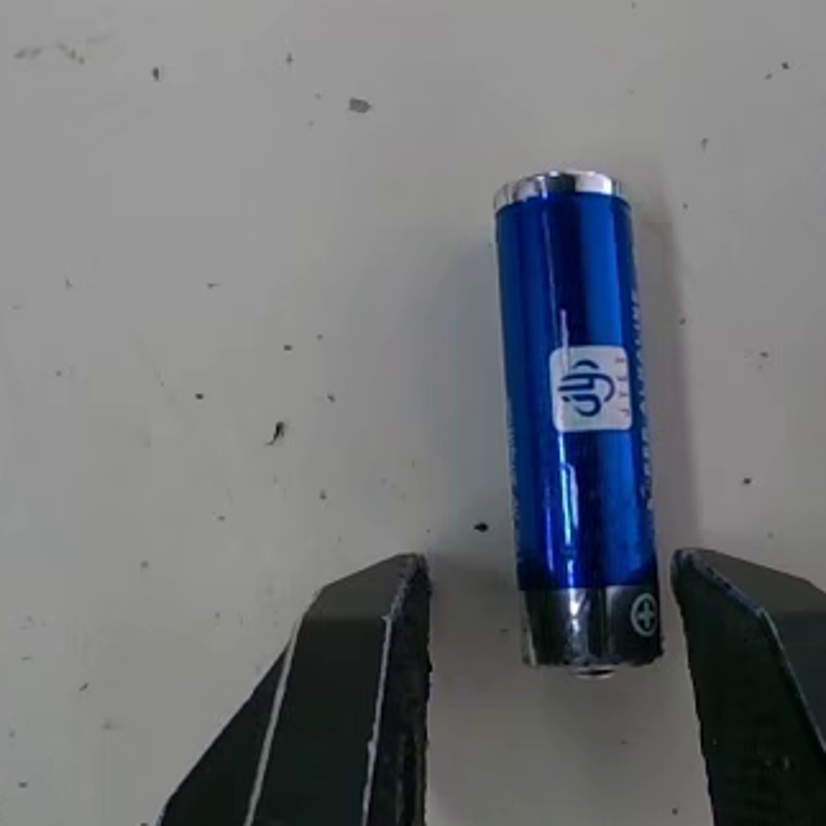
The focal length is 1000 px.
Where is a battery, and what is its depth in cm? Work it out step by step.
Location: (579, 415)
Edges: (562, 171), (594, 674)
Apparent size = sqrt((594 - 562)^2 + (674 - 171)^2) = 504 px
Physical size ≈ 4.9 cm
Depth = focal length * physical size / apparent size = 1000 * 4.9 / 504 = 9.7 cm
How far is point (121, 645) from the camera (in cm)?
10.0
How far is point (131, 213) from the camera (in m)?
0.10
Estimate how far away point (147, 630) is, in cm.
10.0
